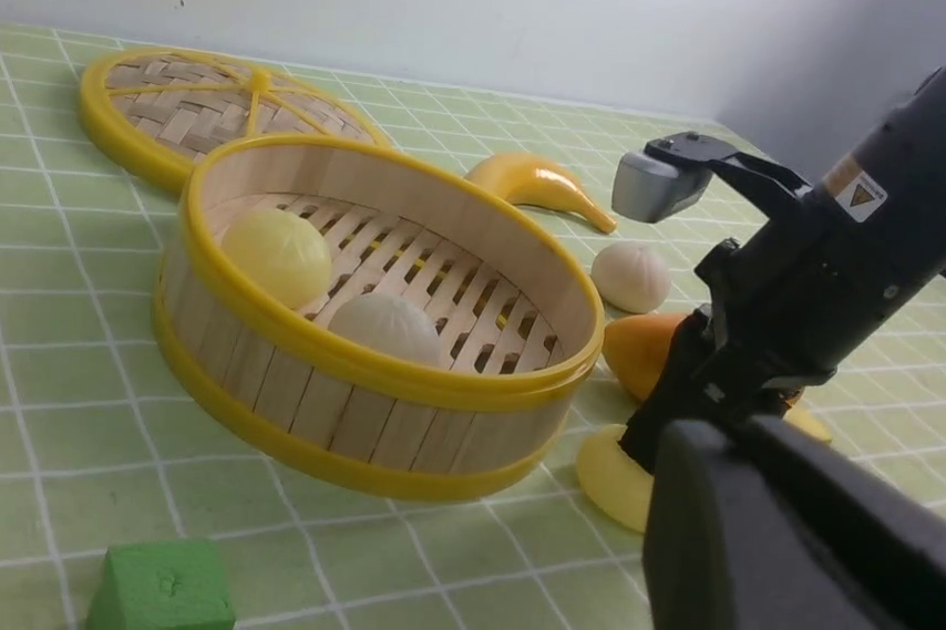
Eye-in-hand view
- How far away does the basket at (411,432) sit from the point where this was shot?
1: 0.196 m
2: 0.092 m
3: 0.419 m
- 3
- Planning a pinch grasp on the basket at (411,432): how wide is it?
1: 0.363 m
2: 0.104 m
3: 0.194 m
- 3
